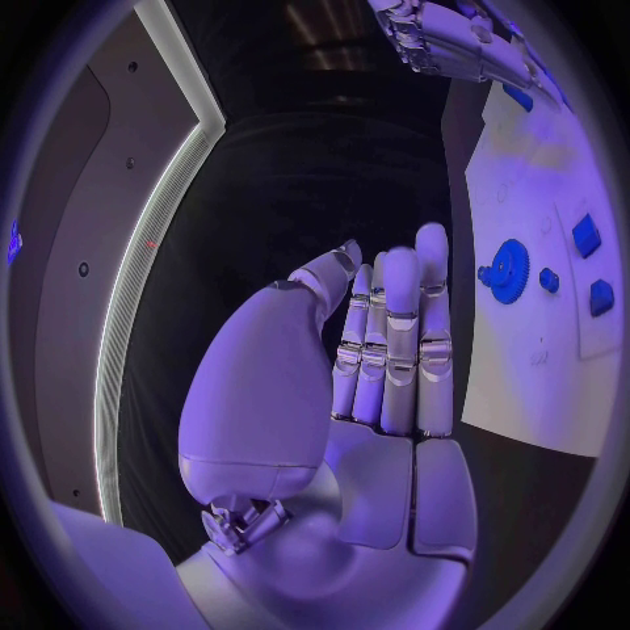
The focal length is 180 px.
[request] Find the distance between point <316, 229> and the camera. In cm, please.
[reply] 77.1 centimetres.
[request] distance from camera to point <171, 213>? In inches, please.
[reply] 43.3 inches.
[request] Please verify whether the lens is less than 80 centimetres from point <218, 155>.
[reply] No.
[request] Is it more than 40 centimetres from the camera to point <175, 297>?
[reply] Yes.
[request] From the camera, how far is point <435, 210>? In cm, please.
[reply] 66.5 centimetres.
